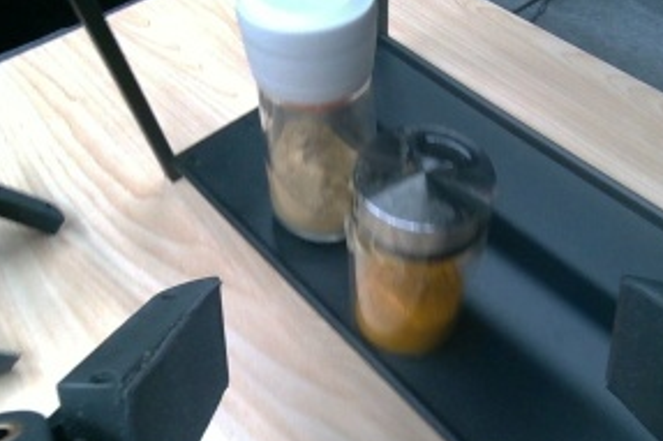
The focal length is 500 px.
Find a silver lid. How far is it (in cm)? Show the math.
Position in the image: (426, 174)
Endpoints: (356, 192), (493, 192)
Size in the image = 493 − 356 = 137 px
Actual size ≈ 4.8 cm
Depth = focal length × actual size ÷ size in the image = 500 × 4.8 ÷ 137 = 17.5 cm
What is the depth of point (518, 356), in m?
0.26
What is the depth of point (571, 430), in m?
0.24
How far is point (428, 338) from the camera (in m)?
0.24
